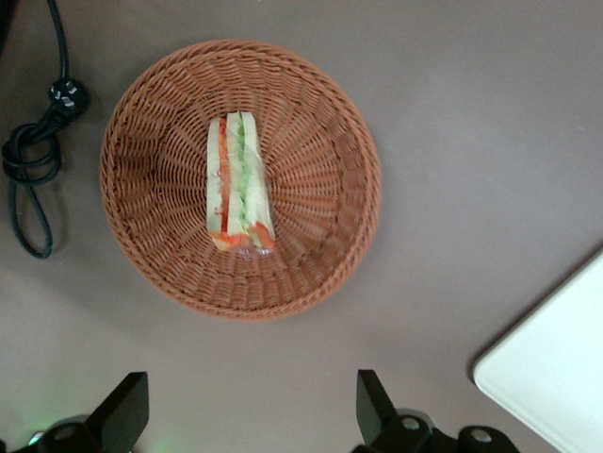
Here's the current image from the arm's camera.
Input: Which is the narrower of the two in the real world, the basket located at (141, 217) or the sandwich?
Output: The sandwich.
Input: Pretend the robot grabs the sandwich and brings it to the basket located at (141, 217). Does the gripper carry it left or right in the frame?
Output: Left.
